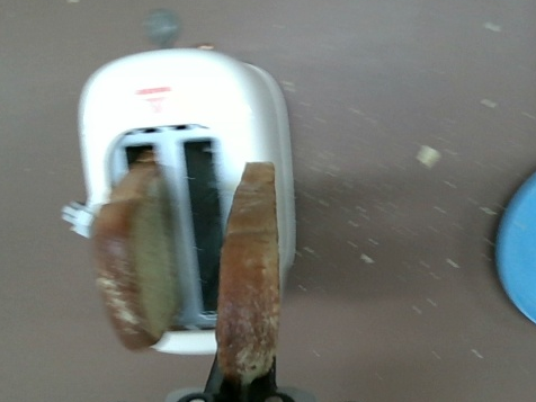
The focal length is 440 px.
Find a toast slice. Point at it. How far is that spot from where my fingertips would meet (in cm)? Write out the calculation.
Where the fingertips would meet: at (245, 369), depth ≈ 16.4 cm
Toast slice: at (249, 268), depth ≈ 13.9 cm
Ahead = object depth - fingertip depth = 13.9 - 16.4 = -2.5 cm
Right of the fingertips ≈ 0.3 cm
Down from the fingertips ≈ -4.2 cm
Distance = √(ahead² + right² + down²) = √((-2.5)² + 0.3² + (-4.2)²) = 4.9 cm
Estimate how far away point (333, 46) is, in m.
0.422
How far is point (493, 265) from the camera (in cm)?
45.1
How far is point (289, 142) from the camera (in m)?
0.443
